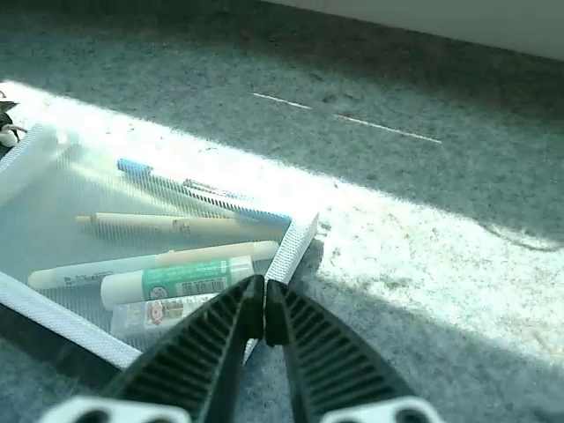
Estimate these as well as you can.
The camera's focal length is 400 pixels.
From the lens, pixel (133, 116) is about 322 mm away.
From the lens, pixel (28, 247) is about 250 mm away.
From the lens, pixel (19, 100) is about 335 mm away.
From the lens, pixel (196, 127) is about 316 mm away.
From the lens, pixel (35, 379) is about 204 mm away.
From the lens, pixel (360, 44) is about 382 mm away.
